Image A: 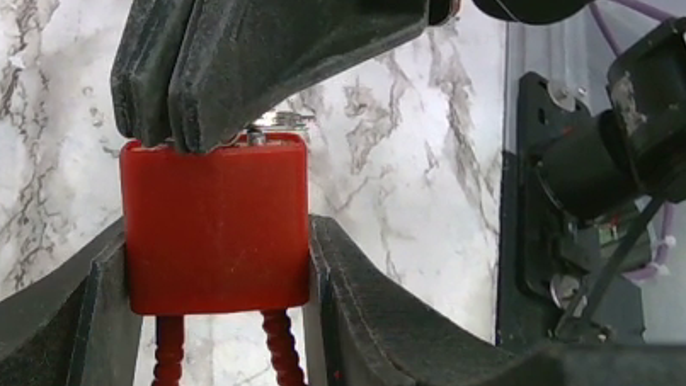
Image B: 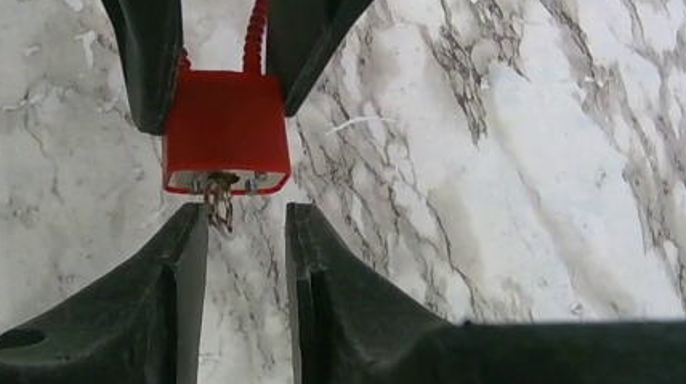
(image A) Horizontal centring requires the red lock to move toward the right.
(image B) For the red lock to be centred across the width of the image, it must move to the right.
